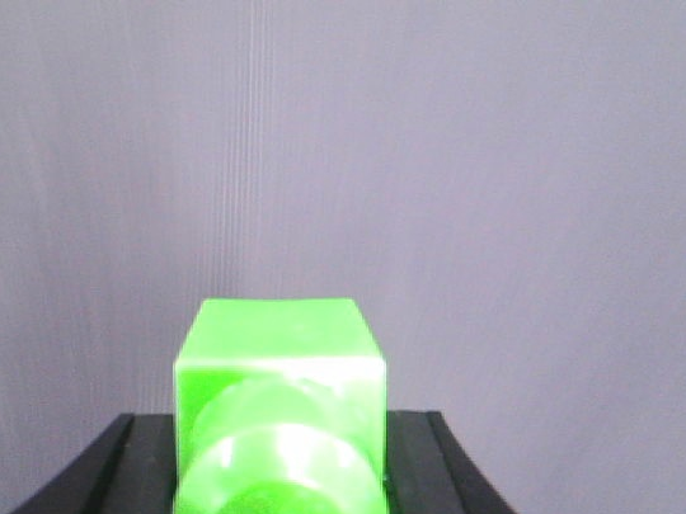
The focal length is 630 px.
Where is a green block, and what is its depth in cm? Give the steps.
Position in the image: (281, 508)
Endpoints: (178, 454), (383, 454)
Apparent size = 383 - 178 = 205 px
Physical size ~ 2.9 cm
Distance = focal length * physical size / apparent size = 630 * 2.9 / 205 = 8.9 cm
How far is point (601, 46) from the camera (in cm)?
25.2
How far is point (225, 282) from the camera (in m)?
0.248
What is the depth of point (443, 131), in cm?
24.9
